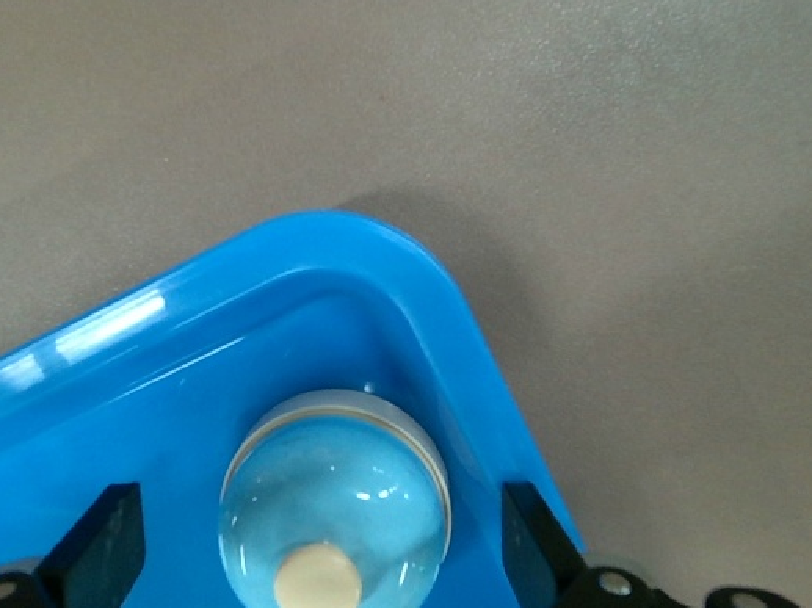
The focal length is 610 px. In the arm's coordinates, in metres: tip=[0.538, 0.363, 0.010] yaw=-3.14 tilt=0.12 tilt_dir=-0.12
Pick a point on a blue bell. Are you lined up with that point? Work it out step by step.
Blue bell: pixel (334, 511)
Going straight down, the gripper lands at: (321, 491)
Gap right in the picture ≈ 0.007 m
Gap up in the picture ≈ 0.007 m (measured in the arm's xy plane; from this camera angle, the point appears below the landing spot)
Picture right, in the arm's axes = (cos(yaw), sin(yaw)) = (cos(-3.14), sin(-3.14)) = (-1.000, -0.002)
Picture up, in the arm's axes = (-sin(yaw), cos(yaw)) = (0.002, -1.000)
Move = gap right × picture right + gap up × picture up = 0.007 × (-1.000, -0.002) + 0.007 × (0.002, -1.000) = (-0.007, -0.007) m
Target = tip + move = (0.538, 0.363) + (-0.007, -0.007) = (0.531, 0.356) m
Length of the move = √((-0.007)² + (-0.007)²) = 0.010 m
Lined up (within 0.02 m)? 0.010 < 0.02, so yes
